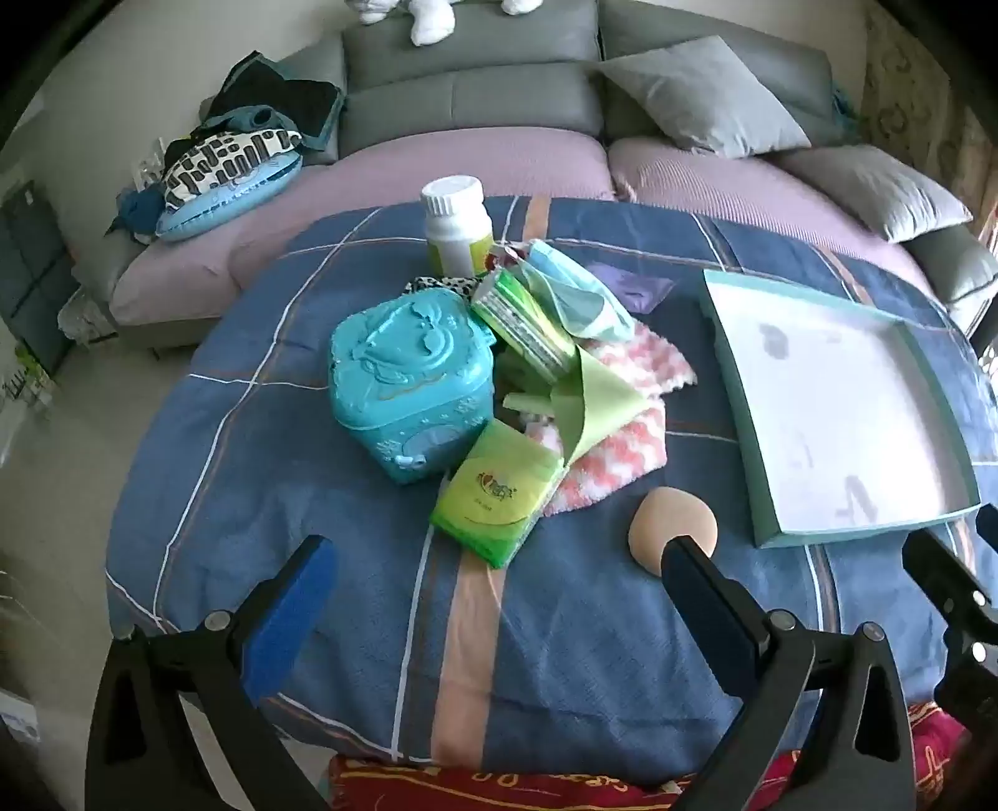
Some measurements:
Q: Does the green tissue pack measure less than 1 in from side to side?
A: no
